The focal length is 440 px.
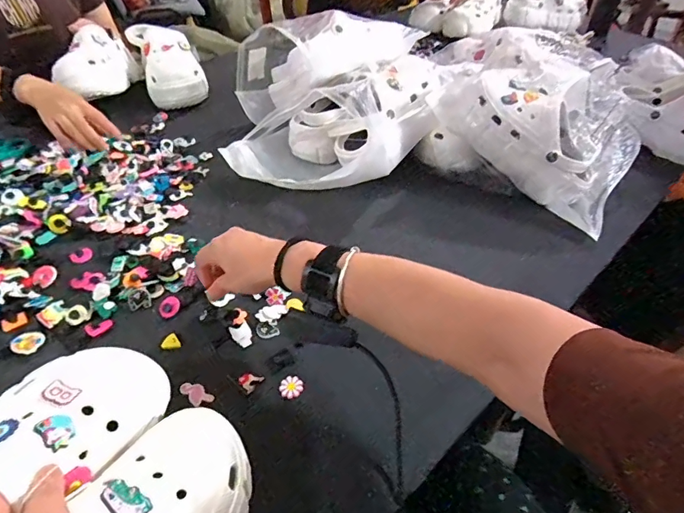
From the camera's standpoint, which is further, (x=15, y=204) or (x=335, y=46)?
(x=335, y=46)

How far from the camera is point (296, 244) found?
0.433 metres

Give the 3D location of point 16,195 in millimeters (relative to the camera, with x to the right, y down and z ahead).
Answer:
(-464, -87, 662)

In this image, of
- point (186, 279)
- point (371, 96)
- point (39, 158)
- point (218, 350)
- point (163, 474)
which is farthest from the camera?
point (39, 158)

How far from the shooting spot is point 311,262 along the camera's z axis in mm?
418

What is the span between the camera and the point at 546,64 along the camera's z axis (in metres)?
0.677

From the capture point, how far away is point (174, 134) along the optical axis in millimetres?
841

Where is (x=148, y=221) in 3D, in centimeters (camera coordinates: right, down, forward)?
(-27.7, -5.1, 65.7)

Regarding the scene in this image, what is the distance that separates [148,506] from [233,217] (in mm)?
431

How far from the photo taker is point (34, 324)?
52.8 cm

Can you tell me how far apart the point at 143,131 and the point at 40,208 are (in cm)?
24.0

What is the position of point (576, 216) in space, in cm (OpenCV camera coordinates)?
(35.7, -6.1, 65.2)

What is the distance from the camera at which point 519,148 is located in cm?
65.2

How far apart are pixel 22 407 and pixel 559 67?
2.560 ft

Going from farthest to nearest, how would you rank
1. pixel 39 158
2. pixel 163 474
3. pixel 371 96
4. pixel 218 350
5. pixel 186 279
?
pixel 39 158 > pixel 371 96 > pixel 186 279 > pixel 218 350 > pixel 163 474

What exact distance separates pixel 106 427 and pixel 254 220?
0.377 metres

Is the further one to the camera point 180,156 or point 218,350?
point 180,156

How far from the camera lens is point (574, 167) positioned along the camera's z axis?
2.079 ft

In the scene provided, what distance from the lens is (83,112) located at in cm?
74.4

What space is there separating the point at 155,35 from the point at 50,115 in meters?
0.289

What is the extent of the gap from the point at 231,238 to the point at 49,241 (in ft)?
1.030

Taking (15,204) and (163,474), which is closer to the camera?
(163,474)

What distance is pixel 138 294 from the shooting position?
1.826ft
